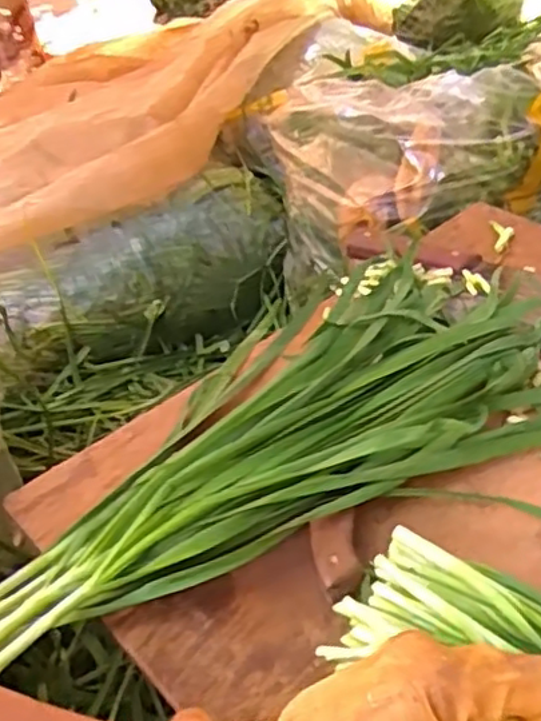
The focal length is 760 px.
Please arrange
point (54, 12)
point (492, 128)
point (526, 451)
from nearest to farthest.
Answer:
point (526, 451), point (492, 128), point (54, 12)

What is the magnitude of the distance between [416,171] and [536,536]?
1.692ft

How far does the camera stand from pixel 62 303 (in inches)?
40.57

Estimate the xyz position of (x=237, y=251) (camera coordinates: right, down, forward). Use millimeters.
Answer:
(-48, -157, 1106)

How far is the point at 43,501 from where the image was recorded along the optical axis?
1.749 ft

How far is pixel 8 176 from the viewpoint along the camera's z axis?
1.132 meters

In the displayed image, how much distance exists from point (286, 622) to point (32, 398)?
0.689 metres

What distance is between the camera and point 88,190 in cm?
106.2

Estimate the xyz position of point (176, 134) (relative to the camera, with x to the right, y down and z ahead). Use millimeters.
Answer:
(-134, -324, 1102)

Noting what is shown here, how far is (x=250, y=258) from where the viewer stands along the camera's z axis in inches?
43.80

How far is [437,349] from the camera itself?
1.872ft

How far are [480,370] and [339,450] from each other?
0.433ft

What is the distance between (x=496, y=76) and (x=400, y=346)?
1.311ft

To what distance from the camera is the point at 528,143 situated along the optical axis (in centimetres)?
82.9

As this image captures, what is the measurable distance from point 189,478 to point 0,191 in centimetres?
78.3

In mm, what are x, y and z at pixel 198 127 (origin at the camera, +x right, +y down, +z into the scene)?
(-104, -337, 1111)

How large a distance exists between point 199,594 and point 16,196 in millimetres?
795

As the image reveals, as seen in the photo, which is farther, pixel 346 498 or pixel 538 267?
pixel 538 267

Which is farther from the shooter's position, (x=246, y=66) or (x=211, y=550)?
(x=246, y=66)

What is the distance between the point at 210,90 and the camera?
1181mm

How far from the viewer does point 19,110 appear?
1.509 m

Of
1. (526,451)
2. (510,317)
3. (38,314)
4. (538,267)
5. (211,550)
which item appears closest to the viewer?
(211,550)

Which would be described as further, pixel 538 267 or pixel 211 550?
pixel 538 267
